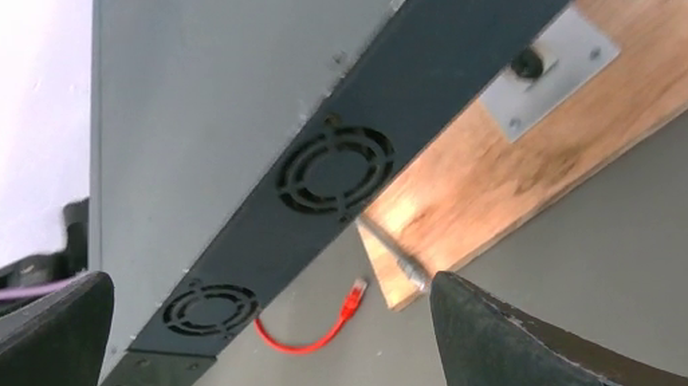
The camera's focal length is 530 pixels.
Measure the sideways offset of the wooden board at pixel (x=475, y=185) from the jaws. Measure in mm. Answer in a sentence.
I'd say 168 mm to the right.

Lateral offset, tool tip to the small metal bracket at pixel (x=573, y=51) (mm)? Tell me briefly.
231 mm to the right, roughly.

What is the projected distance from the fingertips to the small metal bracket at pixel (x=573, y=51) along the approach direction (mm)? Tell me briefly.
279 mm.

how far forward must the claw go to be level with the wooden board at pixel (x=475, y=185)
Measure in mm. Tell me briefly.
Roughly 225 mm ahead of the tips.

